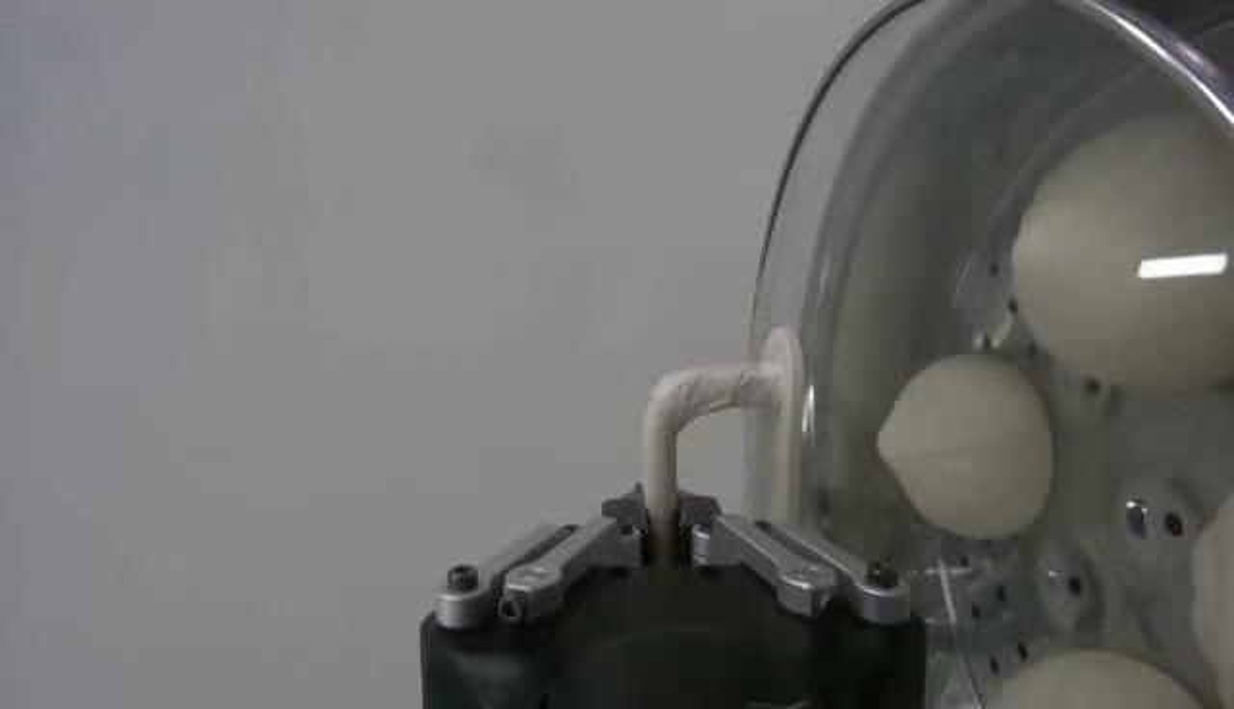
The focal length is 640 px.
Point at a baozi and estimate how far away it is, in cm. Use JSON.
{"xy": [972, 444], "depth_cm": 25.3}
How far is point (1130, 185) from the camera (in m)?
0.18
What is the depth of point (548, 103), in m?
0.49
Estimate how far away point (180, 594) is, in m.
0.49
